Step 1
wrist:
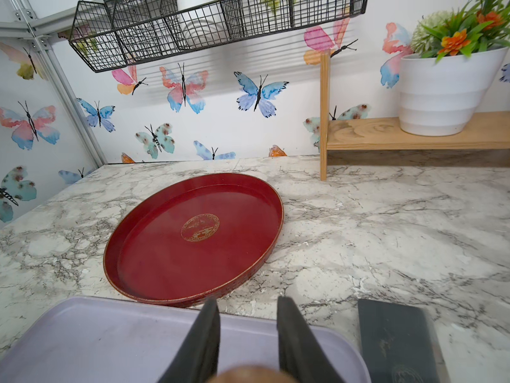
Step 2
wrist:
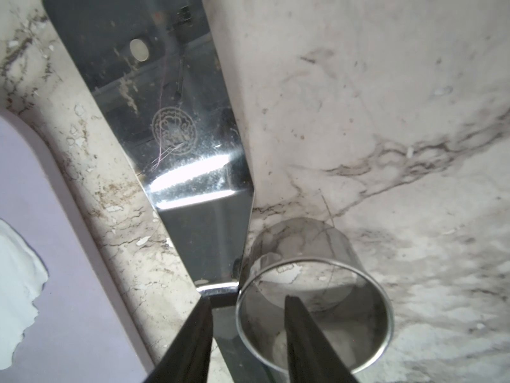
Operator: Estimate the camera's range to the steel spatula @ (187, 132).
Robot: 10.4 cm
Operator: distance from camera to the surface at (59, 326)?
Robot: 16.7 cm
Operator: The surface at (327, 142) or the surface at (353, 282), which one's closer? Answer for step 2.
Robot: the surface at (327, 142)
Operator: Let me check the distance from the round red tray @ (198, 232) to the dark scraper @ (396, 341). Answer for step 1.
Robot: 29.3 cm
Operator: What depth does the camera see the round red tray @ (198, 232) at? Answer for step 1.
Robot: 37.5 cm
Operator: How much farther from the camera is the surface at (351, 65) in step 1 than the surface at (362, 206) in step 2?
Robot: 37.6 cm
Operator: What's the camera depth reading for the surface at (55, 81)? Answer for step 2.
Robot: 10.5 cm
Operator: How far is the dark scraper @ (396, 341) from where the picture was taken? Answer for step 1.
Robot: 20.5 cm
